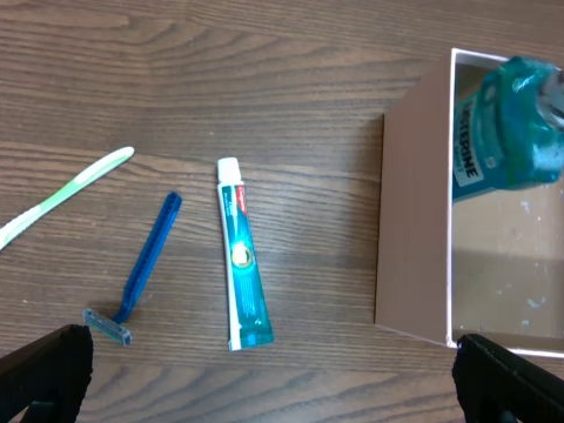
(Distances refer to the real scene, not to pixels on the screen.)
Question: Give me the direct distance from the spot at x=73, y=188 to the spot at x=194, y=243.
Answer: About 10.0 cm

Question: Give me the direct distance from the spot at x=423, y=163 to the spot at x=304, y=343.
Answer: About 16.1 cm

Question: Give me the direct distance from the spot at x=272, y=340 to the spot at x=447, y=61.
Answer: About 22.9 cm

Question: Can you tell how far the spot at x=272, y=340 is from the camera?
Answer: About 28.7 cm

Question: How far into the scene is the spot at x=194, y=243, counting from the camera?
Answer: About 29.7 cm

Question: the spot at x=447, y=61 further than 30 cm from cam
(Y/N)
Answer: N

